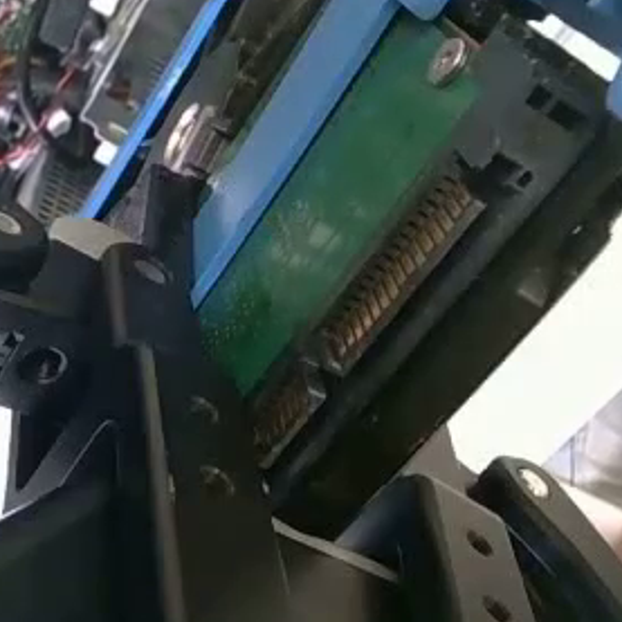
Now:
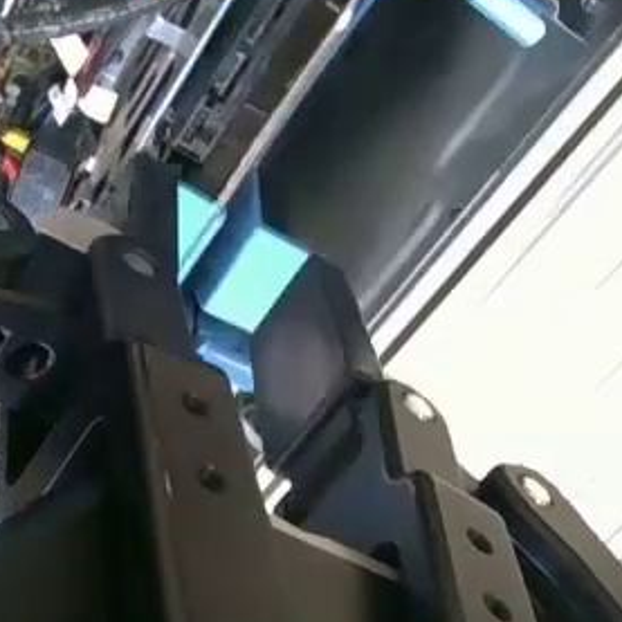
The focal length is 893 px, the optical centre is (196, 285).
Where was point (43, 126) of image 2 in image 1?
[54, 22]
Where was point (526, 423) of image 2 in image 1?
hidden
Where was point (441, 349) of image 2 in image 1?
hidden
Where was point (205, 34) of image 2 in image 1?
out of view
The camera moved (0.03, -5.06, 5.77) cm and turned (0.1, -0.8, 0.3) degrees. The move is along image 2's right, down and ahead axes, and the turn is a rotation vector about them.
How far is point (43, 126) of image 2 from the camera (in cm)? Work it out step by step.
In image 1: (54, 22)
Lens distortion: small
Corrected for the turn = (54, 22) rotated by (-0.1, 0.8, -0.3) degrees = (65, 25)
Shift in y = 25 − 126 = -101 px
Pixels from centre = 25 − 285 = -260 px
Depth = (focal length × move down − pixels from centre × move ahead) / shift = (893 × (-5.06) − (-260) × 5.77) / (-101) = (-4518.58 − (-1500.2)) / (-101) = -3018.38 / (-101) = 29.9 cm
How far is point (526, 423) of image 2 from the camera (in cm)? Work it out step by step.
In image 1: hidden, so can't triangulate
Depth ≈ 42.7 cm
